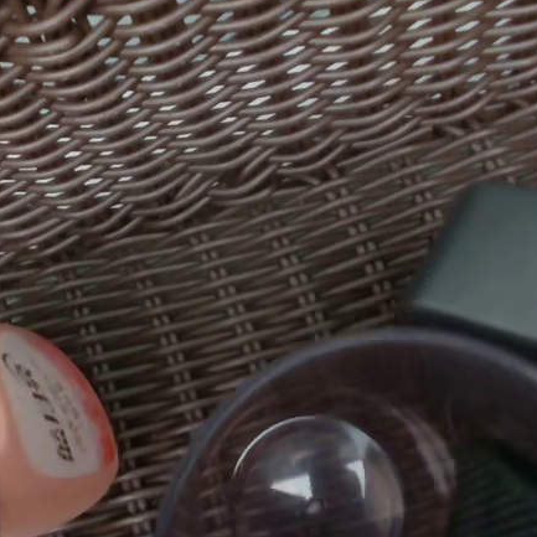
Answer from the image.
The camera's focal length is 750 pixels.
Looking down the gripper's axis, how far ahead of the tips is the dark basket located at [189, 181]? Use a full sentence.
Moving straight along its axis, the tool tip reaches the level of the dark basket located at [189, 181] after 4.4 inches.

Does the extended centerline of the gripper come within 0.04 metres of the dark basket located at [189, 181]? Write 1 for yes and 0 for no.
1

